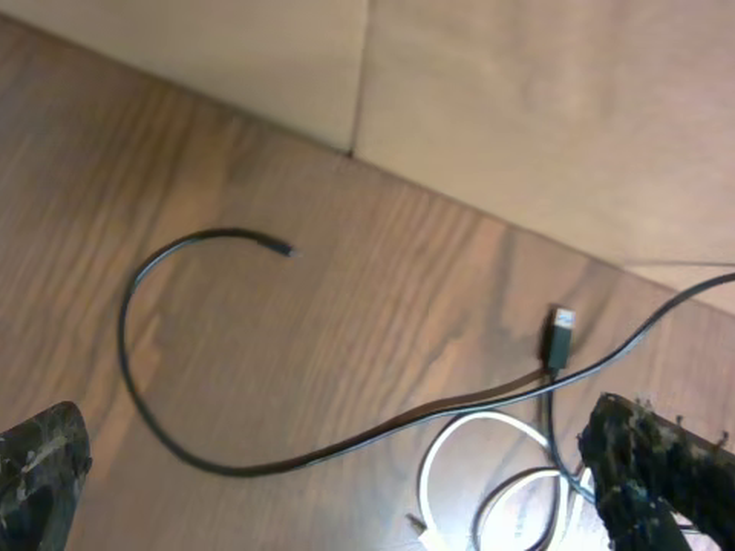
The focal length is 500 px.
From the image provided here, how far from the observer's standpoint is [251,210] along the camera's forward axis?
0.35 meters

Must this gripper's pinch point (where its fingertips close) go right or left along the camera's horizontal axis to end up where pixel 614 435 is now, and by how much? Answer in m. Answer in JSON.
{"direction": "right", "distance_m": 0.051}

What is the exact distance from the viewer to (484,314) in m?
0.35

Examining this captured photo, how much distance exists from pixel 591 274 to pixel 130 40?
1.162 feet

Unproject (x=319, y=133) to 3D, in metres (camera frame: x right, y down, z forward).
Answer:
(-0.034, -0.099, 0.345)

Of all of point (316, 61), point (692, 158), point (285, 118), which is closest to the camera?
point (692, 158)

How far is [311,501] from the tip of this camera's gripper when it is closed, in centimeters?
25.0

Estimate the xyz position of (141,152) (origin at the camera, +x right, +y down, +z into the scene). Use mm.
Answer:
(-164, -90, 347)

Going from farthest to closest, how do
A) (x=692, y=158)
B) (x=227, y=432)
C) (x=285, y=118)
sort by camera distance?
1. (x=285, y=118)
2. (x=227, y=432)
3. (x=692, y=158)

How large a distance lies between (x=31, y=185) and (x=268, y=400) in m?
0.23

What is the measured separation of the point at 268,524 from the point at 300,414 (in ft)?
0.23

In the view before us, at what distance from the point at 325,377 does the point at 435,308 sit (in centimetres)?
8.8

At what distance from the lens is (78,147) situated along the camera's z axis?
1.129 feet

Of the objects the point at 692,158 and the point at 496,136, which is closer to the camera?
the point at 692,158

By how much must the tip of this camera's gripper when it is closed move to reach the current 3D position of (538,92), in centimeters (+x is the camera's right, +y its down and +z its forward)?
(8.0, -11.2, 12.1)

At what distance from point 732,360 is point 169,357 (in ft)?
1.25

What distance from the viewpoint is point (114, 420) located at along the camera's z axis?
31.4 centimetres

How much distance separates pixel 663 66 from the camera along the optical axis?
0.18 metres

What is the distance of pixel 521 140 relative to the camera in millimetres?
255

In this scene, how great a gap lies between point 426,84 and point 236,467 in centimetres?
25.5

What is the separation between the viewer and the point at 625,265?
0.35 metres

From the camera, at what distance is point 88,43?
0.35 m

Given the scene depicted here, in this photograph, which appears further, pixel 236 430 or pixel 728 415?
pixel 728 415

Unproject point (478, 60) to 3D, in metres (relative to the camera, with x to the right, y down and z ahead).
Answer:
(0.046, -0.090, 0.211)

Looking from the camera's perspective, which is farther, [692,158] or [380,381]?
[380,381]

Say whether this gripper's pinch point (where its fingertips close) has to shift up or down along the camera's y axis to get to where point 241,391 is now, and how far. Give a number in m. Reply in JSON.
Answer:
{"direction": "down", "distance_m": 0.042}

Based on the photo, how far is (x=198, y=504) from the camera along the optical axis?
0.31m
